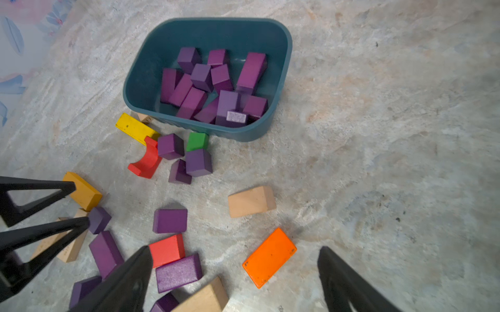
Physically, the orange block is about six centimetres in length.
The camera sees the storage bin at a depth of twenty-eight centimetres.
